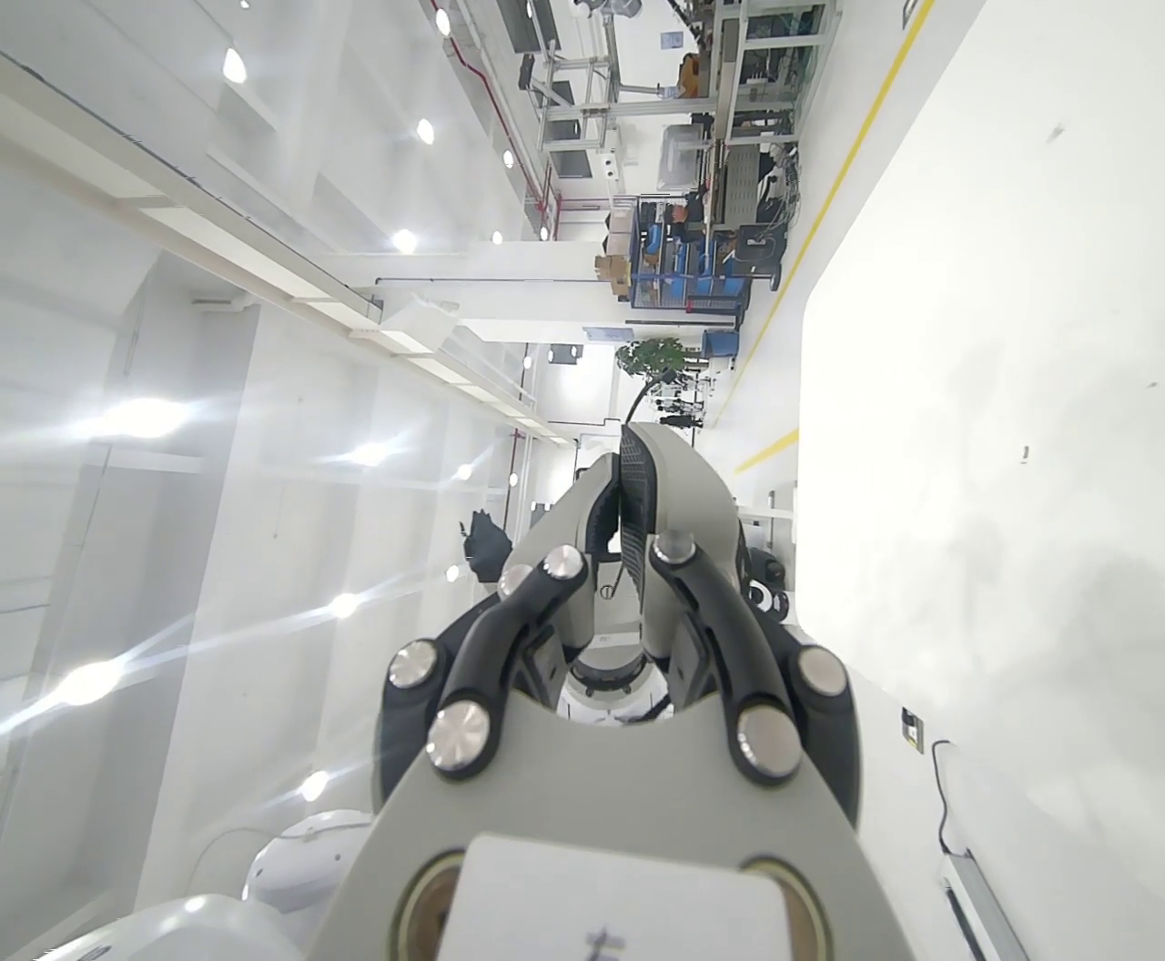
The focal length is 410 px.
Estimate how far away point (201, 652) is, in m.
4.02
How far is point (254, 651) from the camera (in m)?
4.41
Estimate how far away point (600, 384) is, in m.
8.07
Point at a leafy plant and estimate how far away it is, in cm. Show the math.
Location: (644, 359)
Endpoints: (618, 364), (684, 352)
Size in the image = √((684 - 618)² + (364 - 352)²) = 67 px
Real size ≈ 99.7 cm
Depth = focal length × real size / size in the image = 410 × 99.7 / 67 = 610.1 cm
